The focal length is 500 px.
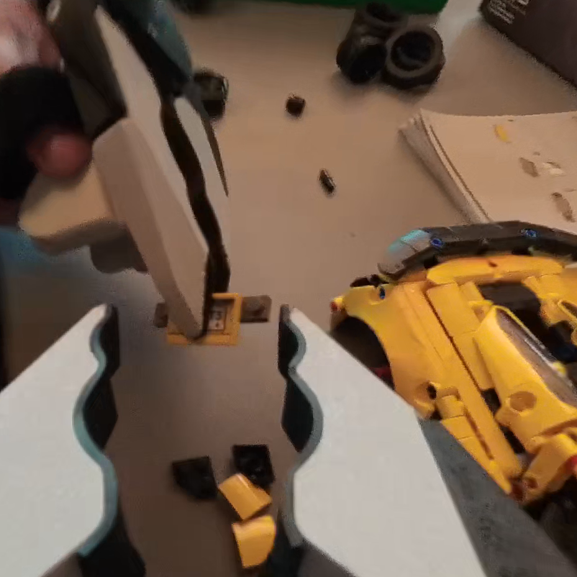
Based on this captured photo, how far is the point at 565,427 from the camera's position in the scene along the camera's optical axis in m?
0.177

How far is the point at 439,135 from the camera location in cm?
38.0

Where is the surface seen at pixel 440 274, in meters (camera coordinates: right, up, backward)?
(0.061, 0.003, -0.227)

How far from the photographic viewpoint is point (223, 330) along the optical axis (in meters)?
0.153

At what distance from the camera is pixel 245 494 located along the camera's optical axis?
18.5cm

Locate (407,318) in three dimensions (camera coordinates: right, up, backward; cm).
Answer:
(4.5, -1.5, -21.1)

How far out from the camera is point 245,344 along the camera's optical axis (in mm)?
241

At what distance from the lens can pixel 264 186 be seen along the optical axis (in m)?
0.321

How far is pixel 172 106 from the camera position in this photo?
18.9 centimetres

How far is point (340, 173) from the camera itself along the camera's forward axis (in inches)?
13.68

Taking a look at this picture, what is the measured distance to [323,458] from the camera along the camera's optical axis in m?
0.082

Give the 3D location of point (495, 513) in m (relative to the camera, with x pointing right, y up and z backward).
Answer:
(0.030, -0.034, -0.076)
